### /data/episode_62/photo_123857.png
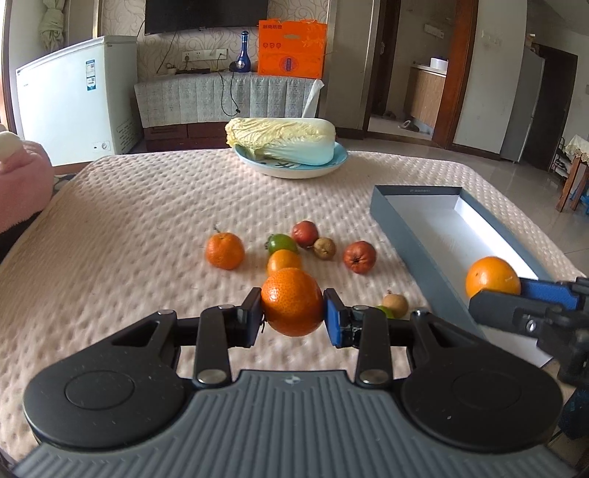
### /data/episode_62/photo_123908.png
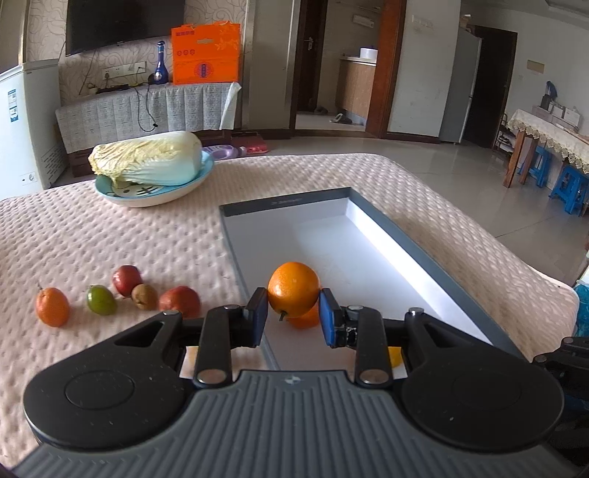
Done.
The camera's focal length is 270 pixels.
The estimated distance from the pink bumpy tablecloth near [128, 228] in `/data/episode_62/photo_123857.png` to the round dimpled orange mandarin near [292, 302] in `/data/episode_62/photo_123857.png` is 27.7 cm.
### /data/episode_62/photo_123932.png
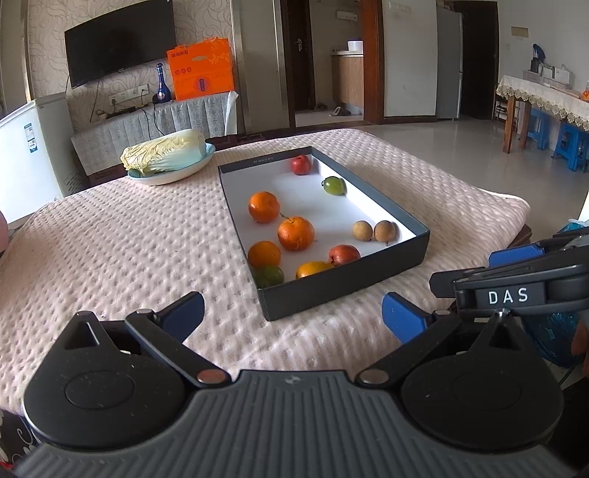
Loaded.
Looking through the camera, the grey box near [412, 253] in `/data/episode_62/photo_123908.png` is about 26.3 cm away.
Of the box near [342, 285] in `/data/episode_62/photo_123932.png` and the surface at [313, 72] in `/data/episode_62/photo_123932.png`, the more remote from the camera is the surface at [313, 72] in `/data/episode_62/photo_123932.png`.
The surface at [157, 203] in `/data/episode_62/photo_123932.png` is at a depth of 44.1 cm.
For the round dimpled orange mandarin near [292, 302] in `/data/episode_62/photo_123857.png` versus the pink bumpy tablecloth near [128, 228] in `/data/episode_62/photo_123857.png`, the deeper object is the pink bumpy tablecloth.
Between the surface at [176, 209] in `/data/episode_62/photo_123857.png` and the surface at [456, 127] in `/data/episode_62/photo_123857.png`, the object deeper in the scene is the surface at [456, 127] in `/data/episode_62/photo_123857.png`.
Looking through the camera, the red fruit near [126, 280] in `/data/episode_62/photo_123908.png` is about 21.5 cm away.
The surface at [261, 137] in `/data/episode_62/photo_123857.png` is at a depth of 44.7 cm.
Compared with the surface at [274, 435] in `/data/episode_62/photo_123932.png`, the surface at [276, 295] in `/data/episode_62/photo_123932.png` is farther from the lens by 17.2 cm.
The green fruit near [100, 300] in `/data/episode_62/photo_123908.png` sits 19.5 cm from the camera.
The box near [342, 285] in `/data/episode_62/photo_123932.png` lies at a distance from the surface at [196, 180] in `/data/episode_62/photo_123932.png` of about 38.5 cm.
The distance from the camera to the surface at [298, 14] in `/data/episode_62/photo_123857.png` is 157.0 cm.
